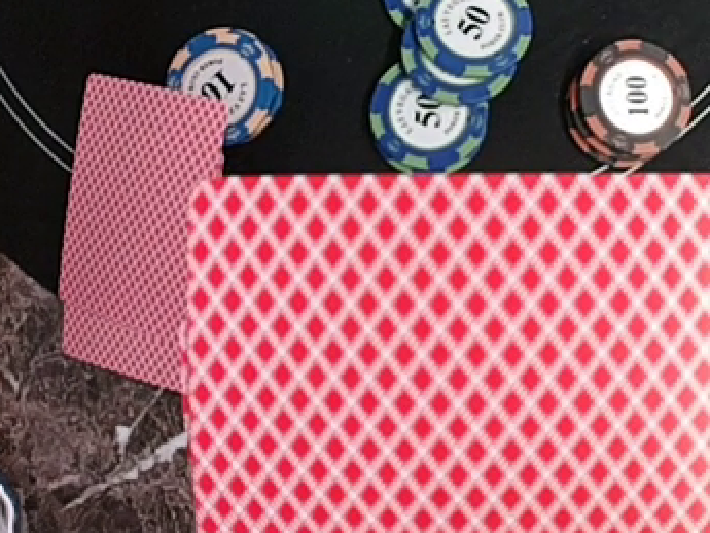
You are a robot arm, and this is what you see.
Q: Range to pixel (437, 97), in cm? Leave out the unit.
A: 22.9
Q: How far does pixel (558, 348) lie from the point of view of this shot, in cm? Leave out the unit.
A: 7.3
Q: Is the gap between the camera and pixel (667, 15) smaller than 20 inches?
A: yes
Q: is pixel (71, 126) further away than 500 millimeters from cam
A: no
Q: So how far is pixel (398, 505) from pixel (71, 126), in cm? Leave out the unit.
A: 23.2
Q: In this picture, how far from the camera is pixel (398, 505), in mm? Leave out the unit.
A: 77
